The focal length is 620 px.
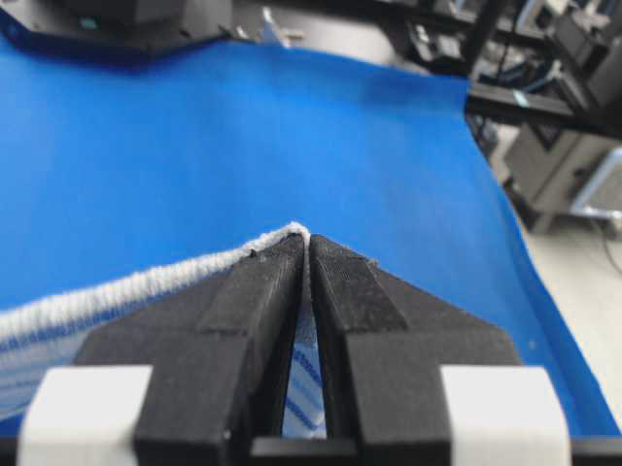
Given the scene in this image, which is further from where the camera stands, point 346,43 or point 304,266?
point 346,43

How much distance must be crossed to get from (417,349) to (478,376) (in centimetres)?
1.2

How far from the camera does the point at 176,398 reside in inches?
3.02

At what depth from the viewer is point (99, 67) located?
46.3cm

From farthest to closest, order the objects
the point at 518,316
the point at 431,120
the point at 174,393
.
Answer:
the point at 431,120, the point at 518,316, the point at 174,393

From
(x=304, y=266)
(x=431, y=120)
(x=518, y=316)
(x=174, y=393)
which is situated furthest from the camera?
(x=431, y=120)

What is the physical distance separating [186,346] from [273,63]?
0.455 m

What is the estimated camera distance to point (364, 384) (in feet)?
0.276

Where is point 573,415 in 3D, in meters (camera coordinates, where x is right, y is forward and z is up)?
(0.154, 0.346, -0.105)

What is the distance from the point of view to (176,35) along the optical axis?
486mm

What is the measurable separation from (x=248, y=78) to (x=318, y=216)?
0.520 feet

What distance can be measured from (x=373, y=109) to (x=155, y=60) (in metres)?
0.185

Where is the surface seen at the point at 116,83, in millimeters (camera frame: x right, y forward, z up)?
(-136, 456, 108)

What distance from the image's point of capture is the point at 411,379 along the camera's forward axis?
0.083 meters

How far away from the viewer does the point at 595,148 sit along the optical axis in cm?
157.8

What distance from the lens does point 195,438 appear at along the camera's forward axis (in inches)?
2.83

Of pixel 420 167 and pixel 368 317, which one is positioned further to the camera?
pixel 420 167

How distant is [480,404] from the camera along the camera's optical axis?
74mm

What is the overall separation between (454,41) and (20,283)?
54.1cm

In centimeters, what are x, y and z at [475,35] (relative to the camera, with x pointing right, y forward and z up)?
(19.0, 66.9, 21.0)

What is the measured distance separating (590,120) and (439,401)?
600 millimetres

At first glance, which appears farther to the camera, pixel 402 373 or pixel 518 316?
pixel 518 316

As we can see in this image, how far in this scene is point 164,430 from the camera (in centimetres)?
7.2
